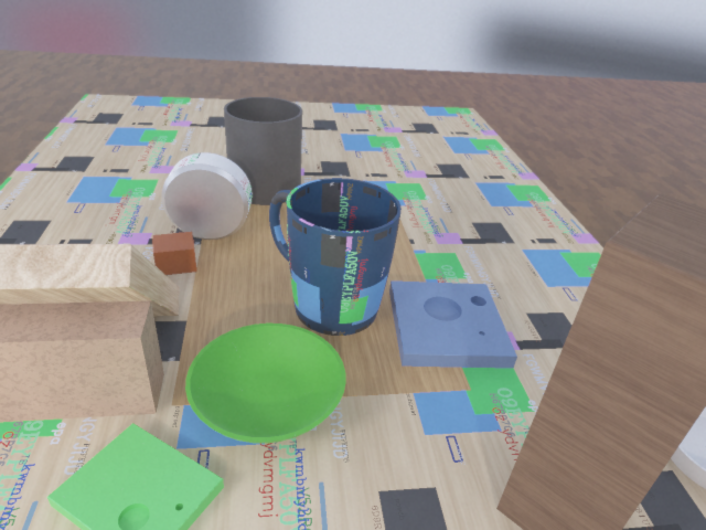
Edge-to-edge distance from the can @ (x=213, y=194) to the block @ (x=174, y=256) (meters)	0.024
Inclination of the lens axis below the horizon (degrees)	35
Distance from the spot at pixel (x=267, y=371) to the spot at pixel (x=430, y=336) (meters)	0.134
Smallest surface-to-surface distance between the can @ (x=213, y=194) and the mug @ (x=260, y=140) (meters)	0.050
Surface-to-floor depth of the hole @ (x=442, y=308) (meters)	0.006
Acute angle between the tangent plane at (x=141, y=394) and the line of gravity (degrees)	0
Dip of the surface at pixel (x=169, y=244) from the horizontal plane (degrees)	1
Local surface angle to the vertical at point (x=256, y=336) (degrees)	33
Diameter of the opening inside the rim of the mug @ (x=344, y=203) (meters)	0.085
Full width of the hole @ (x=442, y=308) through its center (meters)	0.034
